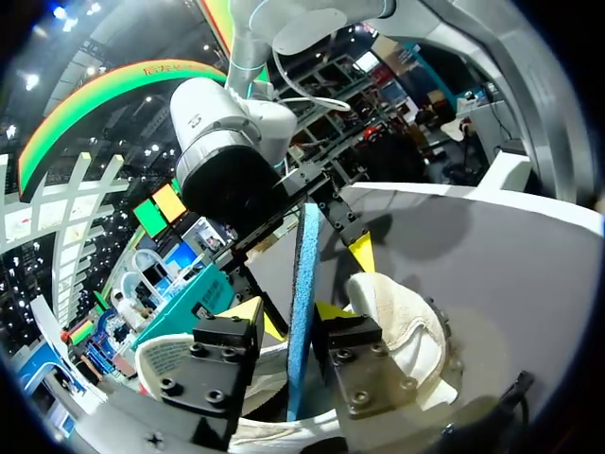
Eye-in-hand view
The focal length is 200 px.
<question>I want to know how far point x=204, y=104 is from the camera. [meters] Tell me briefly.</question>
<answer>Point x=204, y=104 has a depth from the camera of 0.194 meters.</answer>
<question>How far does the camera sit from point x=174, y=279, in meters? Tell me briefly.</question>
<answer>Point x=174, y=279 appears at a camera distance of 5.385 meters.</answer>
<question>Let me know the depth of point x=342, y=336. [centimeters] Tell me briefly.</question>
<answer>The range from the camera to point x=342, y=336 is 7.4 centimeters.</answer>
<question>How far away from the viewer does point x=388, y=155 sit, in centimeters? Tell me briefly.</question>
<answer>The distance between the lens and point x=388, y=155 is 175.3 centimeters.</answer>
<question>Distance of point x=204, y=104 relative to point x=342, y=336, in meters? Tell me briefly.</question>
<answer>Straight-line distance, point x=342, y=336 to point x=204, y=104: 0.262 meters.</answer>
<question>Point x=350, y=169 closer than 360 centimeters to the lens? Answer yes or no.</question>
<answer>yes</answer>
